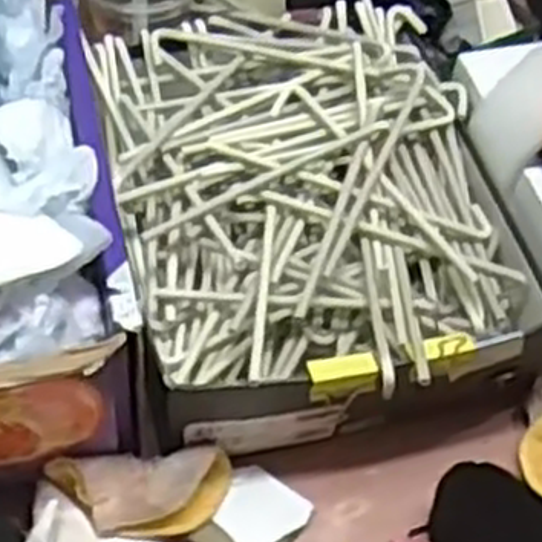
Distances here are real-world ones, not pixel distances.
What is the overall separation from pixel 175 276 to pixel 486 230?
0.209m

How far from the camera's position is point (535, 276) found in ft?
2.510

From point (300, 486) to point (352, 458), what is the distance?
0.038m

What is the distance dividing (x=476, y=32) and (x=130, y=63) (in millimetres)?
301

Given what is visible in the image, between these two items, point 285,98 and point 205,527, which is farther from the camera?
point 285,98

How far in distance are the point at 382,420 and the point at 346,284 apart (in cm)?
9.2

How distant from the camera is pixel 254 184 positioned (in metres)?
0.765

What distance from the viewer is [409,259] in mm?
775

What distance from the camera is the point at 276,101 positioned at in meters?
0.806

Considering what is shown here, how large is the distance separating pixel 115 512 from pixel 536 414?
0.284m

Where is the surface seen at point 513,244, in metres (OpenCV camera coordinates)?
(0.162, -0.018, 0.785)

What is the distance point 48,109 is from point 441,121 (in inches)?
10.95

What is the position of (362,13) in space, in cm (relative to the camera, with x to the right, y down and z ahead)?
(6.9, -19.4, 89.2)

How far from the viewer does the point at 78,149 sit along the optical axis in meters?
0.713

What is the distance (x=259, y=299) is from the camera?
714 mm

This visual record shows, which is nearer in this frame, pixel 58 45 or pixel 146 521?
pixel 146 521

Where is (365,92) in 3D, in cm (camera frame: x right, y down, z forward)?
(6.4, -12.2, 80.8)

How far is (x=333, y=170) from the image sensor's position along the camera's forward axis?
0.795 meters

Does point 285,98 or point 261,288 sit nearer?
point 261,288

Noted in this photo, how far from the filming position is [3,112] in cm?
73.6

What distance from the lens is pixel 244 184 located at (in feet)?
2.505
